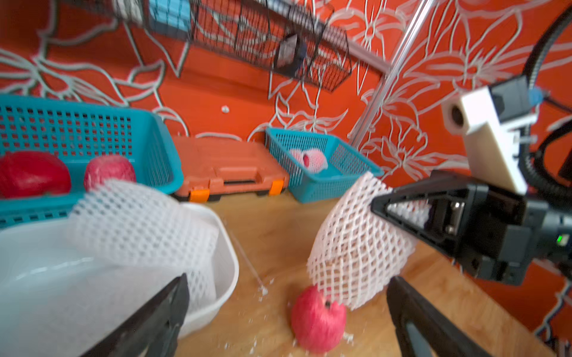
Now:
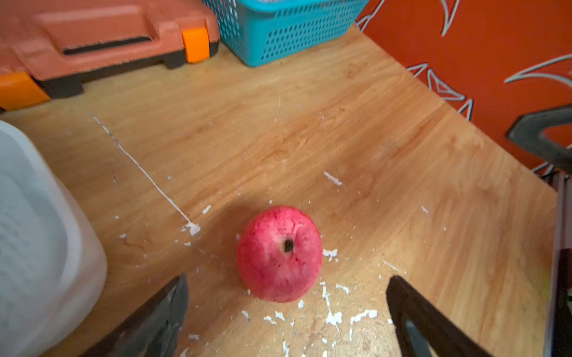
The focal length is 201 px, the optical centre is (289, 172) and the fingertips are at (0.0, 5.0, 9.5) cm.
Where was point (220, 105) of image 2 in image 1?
[282, 221]
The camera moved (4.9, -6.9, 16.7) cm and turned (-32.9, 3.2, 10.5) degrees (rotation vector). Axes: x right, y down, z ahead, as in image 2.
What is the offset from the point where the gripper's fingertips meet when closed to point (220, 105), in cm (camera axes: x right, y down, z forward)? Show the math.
In image 1: (282, 221)
Lens distortion: small
With the camera's turn undone = (282, 221) rotated by (32.9, -3.2, -10.5) degrees = (268, 104)
Parallax in x = 268 - 220 = 48 px
Pixels from centre = 268 - 289 = -21 px
Depth = (focal length * move right - pixels from centre * move ahead) / parallax = (201 * 4.9 - (-21) * 16.7) / 48 = (984.9 - (-350.7)) / 48 = 1335.6 / 48 = 27.8 cm
Right of the camera ≈ -9.5 cm
Down from the camera ≈ -8.8 cm
Offset = (right, down, depth) - fingertips = (-9.5, -8.8, 27.8) - (0.0, 5.0, 9.5) = (-9.5, -13.8, 18.3) cm
Would closing now pinch that exact spot? no
